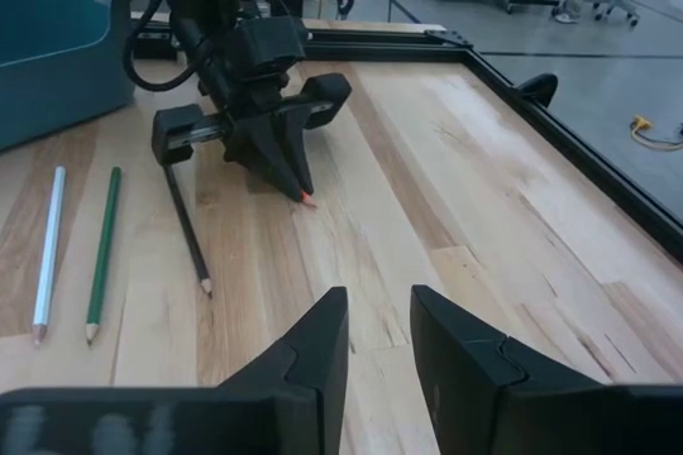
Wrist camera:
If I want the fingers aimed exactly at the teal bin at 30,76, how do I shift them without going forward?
266 mm left; 57 mm up
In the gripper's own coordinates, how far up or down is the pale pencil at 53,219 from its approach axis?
44 mm down
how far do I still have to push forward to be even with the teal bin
261 mm
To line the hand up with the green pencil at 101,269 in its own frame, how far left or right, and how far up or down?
173 mm left; 67 mm down
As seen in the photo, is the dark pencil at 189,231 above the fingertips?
yes
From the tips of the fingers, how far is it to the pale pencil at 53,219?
300 mm
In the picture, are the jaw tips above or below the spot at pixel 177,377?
above
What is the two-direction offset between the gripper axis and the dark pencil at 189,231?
126 mm left; 55 mm down
